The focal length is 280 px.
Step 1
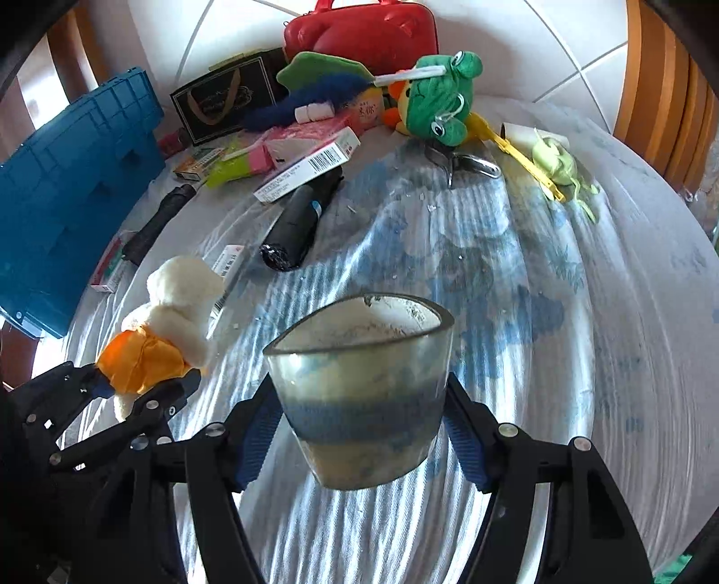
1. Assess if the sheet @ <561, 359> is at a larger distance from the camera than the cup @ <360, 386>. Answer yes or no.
yes
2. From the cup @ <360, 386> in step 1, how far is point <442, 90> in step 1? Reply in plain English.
About 31.8cm.
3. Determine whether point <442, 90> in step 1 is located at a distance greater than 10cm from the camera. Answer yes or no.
yes
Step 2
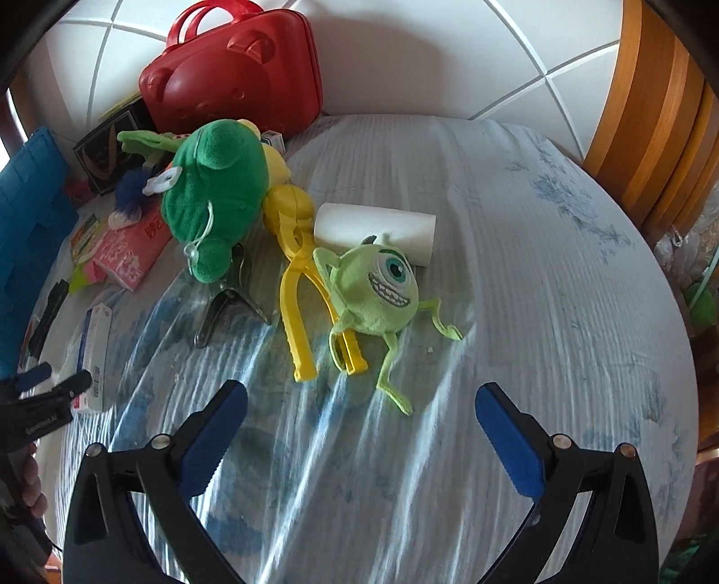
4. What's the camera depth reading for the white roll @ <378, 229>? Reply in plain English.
Roughly 21.7cm.
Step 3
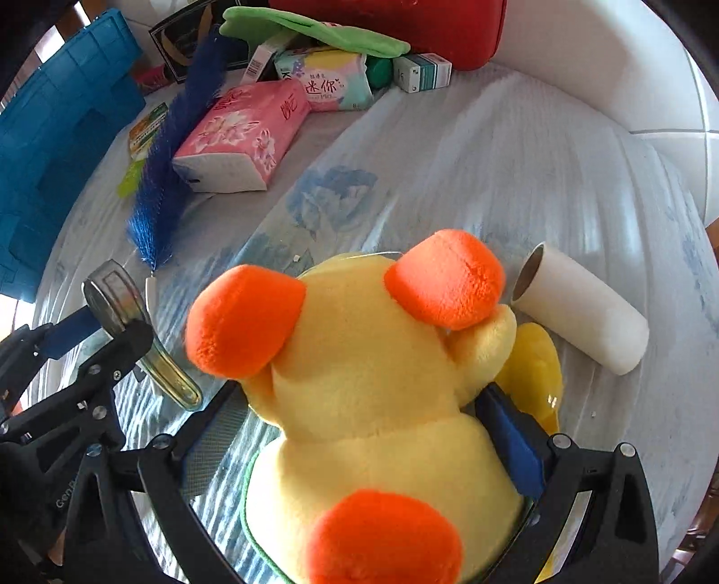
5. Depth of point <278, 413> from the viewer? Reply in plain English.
Estimated at 9.3cm.
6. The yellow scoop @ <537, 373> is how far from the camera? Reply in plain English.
It's 10.8cm away.
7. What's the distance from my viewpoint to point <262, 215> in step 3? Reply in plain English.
Looks like 20.1cm.
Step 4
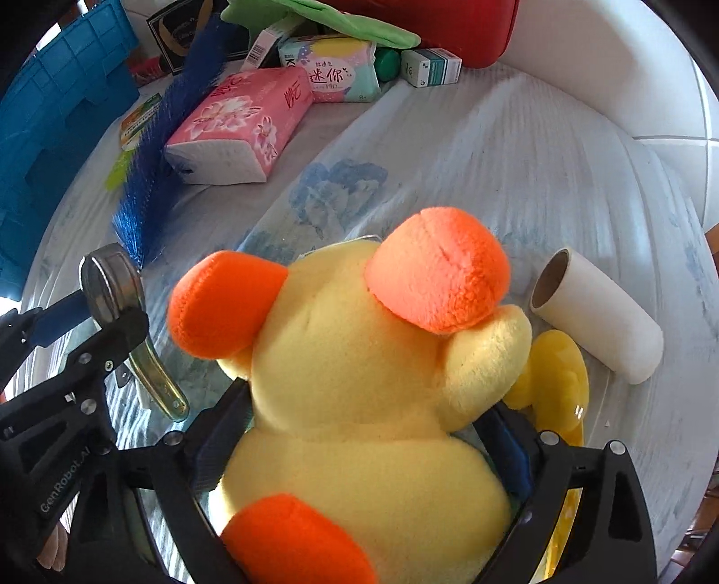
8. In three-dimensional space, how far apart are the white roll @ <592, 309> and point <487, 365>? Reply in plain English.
Roughly 9.9cm in a straight line.
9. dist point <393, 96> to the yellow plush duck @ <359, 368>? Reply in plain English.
The distance is about 26.5cm.
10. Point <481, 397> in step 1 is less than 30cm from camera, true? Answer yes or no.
yes
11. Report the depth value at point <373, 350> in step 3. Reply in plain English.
It's 8.9cm away.
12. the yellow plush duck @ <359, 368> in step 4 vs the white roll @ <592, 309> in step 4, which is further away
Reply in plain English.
The white roll lies farther out.
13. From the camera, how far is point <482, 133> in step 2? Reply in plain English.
It's 38.6cm away.
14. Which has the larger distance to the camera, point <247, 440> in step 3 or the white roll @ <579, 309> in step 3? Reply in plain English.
Farther: point <247, 440> in step 3
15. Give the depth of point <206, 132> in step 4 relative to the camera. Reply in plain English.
Roughly 14.7cm.
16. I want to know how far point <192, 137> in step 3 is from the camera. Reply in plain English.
Point <192, 137> in step 3 sits about 17.8cm away.
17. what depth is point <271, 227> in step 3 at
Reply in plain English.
Somewhere near 19.1cm.
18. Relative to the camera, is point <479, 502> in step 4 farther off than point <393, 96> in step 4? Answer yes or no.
no
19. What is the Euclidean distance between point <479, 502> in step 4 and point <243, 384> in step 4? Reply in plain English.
My estimate is 8.9cm.
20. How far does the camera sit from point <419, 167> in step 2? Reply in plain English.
About 32.7cm.
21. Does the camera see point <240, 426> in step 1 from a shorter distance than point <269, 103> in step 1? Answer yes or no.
yes
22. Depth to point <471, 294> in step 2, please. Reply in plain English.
22.5cm.
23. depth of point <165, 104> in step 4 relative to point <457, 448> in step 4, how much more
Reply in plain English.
Approximately 8.2cm.
